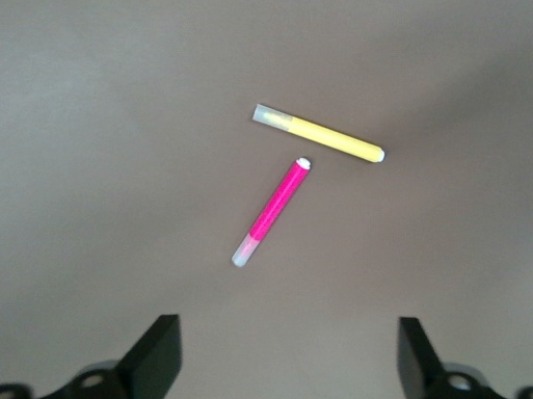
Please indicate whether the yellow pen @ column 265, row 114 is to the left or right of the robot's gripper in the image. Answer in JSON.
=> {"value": "left"}
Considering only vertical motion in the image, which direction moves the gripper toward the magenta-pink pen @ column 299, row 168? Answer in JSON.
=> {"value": "up"}
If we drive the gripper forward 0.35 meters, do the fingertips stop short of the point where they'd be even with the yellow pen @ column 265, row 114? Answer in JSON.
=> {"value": false}
